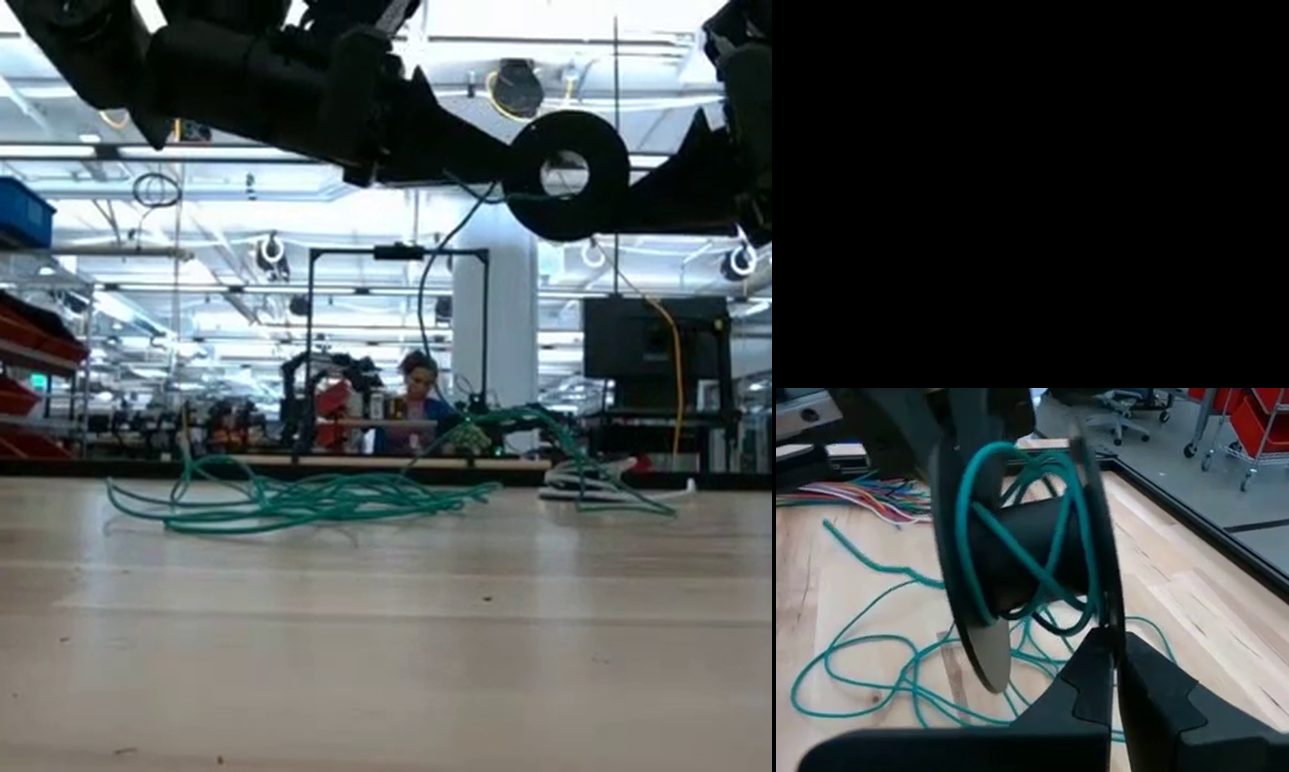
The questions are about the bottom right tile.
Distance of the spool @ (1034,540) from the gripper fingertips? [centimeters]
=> The gap is 3.7 cm.
